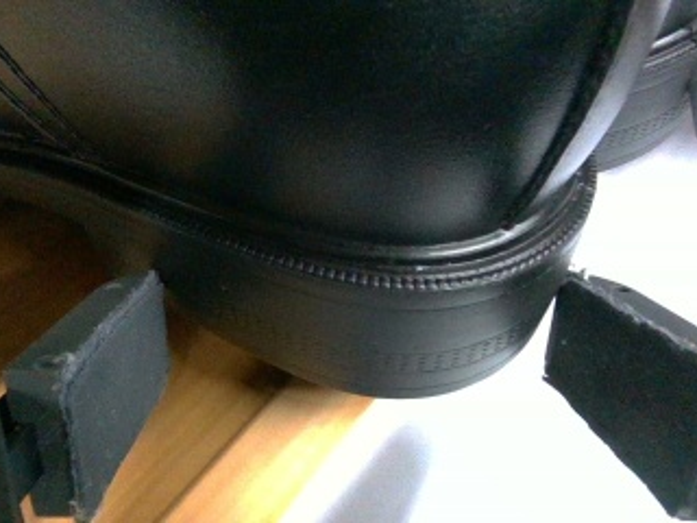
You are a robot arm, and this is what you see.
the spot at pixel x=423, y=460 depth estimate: 125 mm
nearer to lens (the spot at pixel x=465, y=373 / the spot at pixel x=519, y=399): The spot at pixel x=465, y=373
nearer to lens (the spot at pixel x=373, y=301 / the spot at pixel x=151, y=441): The spot at pixel x=373, y=301
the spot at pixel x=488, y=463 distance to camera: 127 mm
